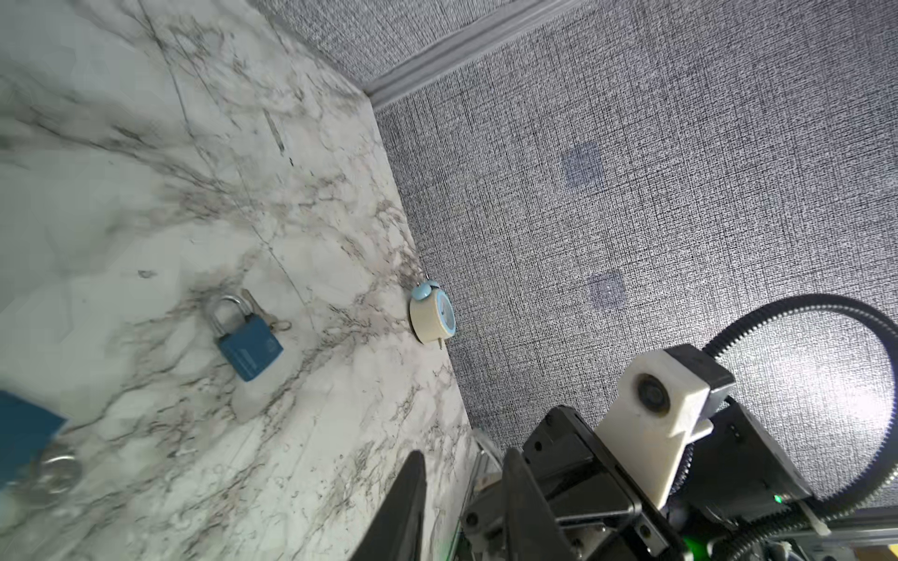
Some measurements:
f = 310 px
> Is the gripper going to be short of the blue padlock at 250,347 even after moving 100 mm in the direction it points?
Yes.
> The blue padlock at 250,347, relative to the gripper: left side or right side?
left
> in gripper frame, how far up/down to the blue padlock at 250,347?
Down: 56 mm.
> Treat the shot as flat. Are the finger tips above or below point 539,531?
Above.
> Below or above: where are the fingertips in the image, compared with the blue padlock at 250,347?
Below.
